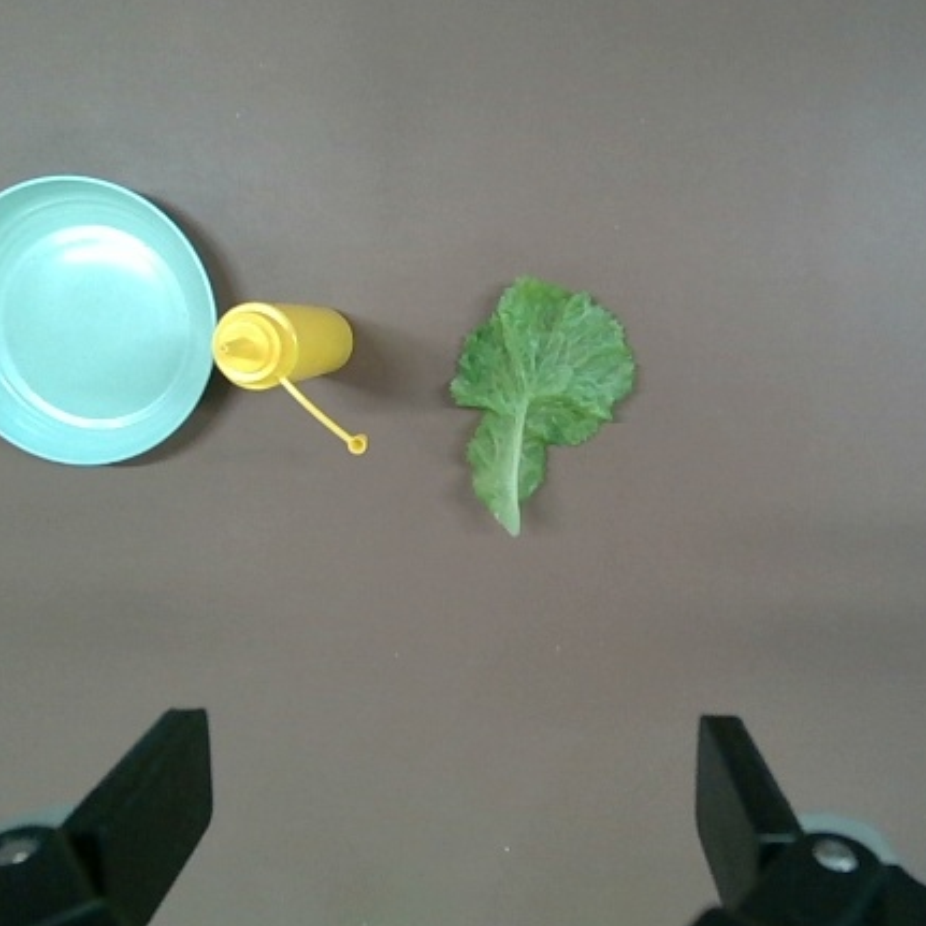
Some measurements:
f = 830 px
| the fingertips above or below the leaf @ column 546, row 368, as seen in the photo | Below. |
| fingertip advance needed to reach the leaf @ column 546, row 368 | 16 in. |
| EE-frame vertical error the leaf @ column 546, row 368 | Up 2 in. |
